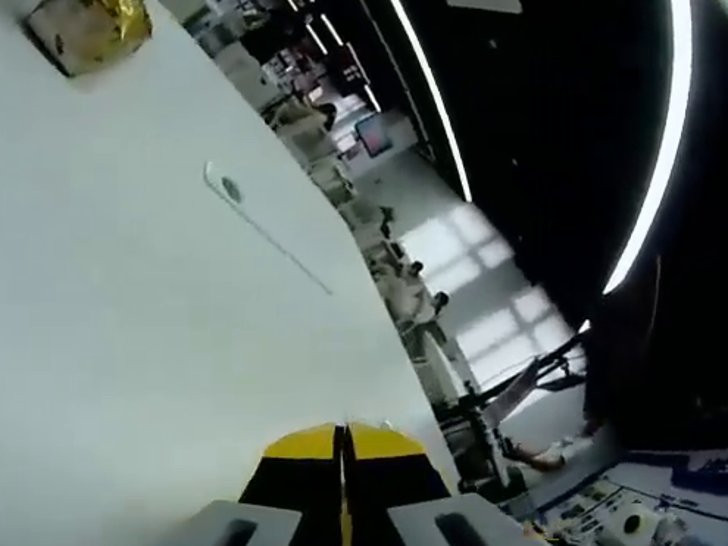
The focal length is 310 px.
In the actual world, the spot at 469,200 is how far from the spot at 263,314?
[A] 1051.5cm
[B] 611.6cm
B
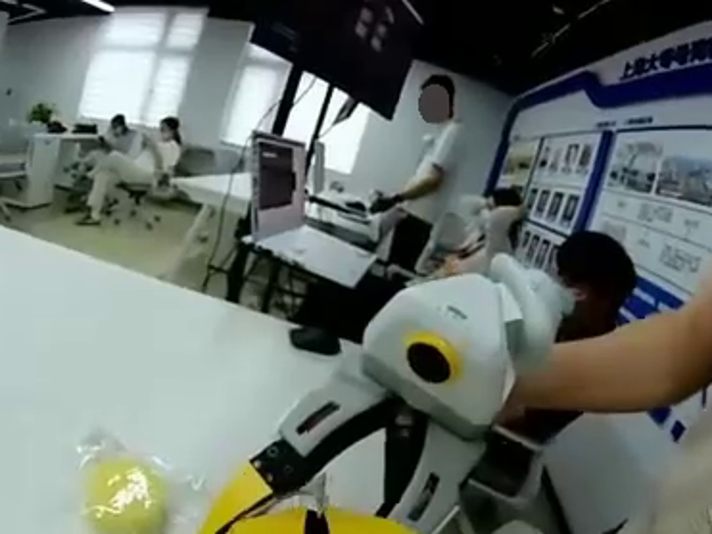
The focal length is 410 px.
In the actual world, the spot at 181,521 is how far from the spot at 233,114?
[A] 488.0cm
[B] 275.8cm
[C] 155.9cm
A
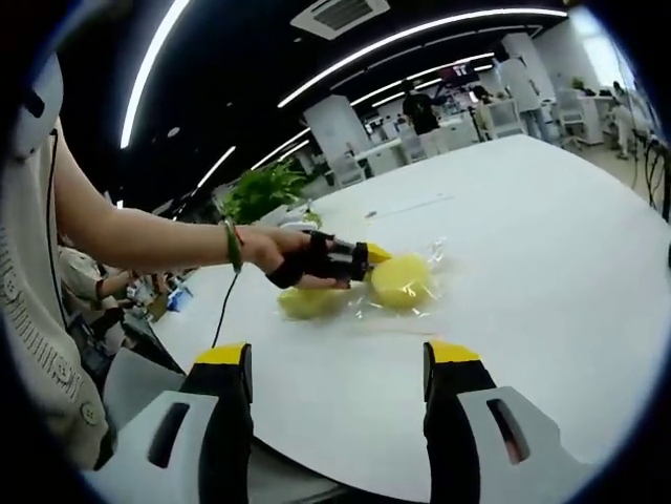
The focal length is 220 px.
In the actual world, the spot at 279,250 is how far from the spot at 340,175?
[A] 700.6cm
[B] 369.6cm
B
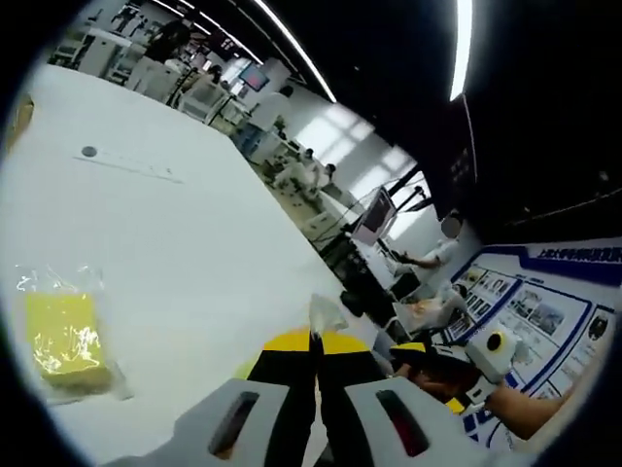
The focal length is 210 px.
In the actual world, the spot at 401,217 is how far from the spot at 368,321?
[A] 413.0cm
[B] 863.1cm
A
